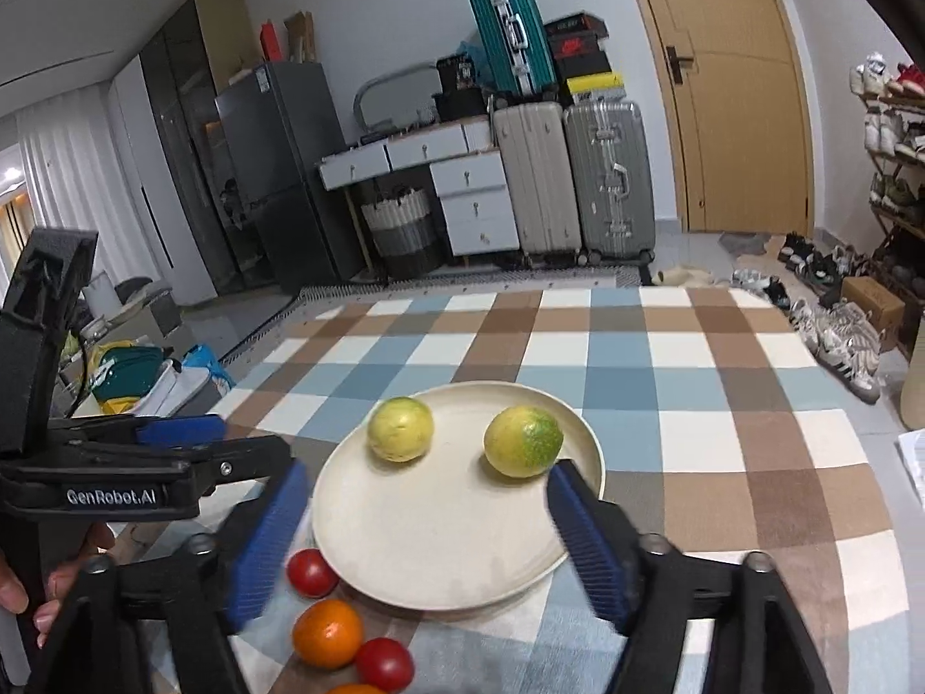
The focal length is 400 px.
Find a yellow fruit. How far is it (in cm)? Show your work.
Position in the image: (399, 432)
Opposite edges: (367, 429), (433, 429)
Size in the image = 433 - 367 = 66 px
Physical size ≈ 4.9 cm
Distance from the camera = focal length * physical size / size in the image = 400 * 4.9 / 66 = 29.7 cm
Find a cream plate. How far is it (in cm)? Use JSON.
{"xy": [432, 534], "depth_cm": 24.2}
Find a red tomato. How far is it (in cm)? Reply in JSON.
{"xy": [385, 665], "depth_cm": 15.0}
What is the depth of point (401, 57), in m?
1.77
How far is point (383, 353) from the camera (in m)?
0.48
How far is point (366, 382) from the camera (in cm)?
42.9
